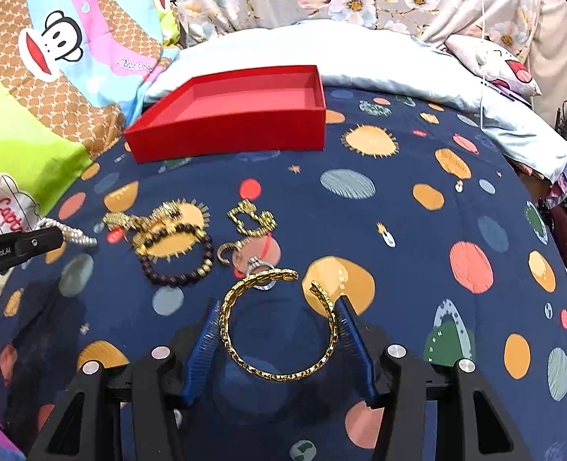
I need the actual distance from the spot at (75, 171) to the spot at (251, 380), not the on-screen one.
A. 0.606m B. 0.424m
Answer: B
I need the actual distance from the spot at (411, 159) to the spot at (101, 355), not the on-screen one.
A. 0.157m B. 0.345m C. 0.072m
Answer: B
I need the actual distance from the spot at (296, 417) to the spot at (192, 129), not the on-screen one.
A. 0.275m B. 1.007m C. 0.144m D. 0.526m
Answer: A
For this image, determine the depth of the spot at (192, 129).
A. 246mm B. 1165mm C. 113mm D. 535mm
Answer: A
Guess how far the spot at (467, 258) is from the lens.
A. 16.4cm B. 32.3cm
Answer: A
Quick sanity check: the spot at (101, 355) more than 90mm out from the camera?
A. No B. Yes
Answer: B
